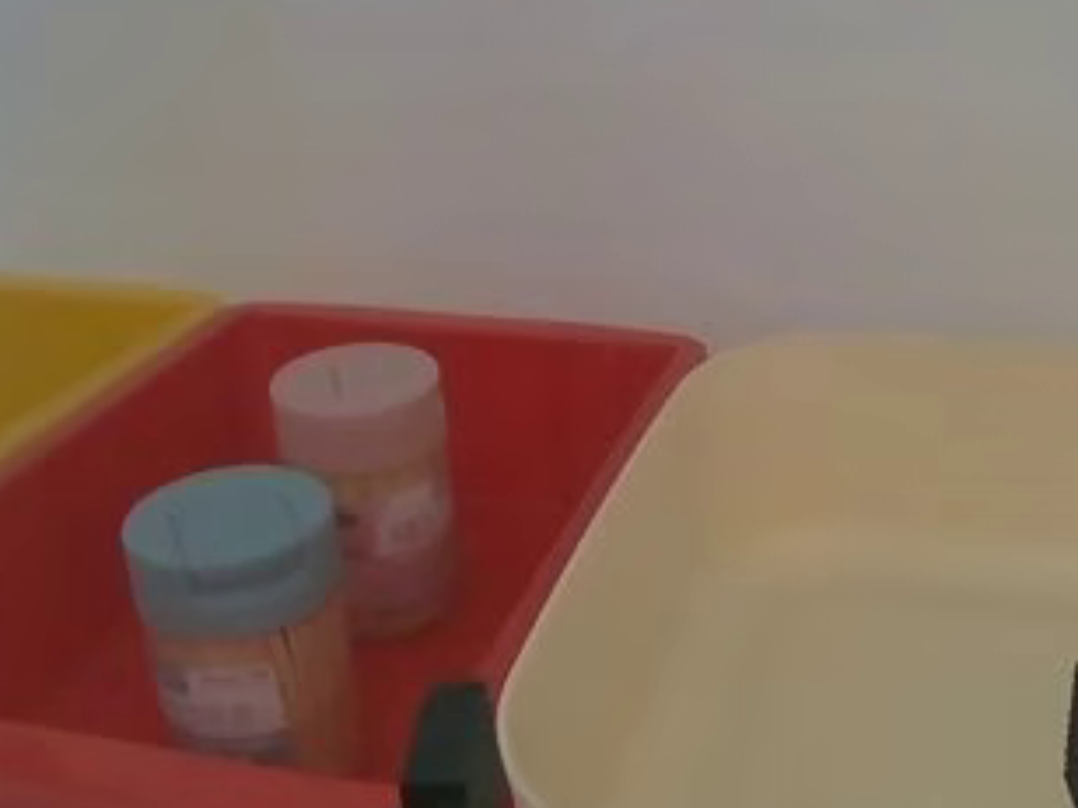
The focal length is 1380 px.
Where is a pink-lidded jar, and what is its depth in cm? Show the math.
Location: (355, 404)
Edges: (350, 348), (391, 636)
Size in the image = √((391 − 350)² + (636 − 348)²) = 291 px
Actual size ≈ 8.6 cm
Depth = focal length × actual size ÷ size in the image = 1380 × 8.6 ÷ 291 = 40.8 cm
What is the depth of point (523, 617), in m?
0.307
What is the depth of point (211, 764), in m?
0.264
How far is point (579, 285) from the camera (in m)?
0.529
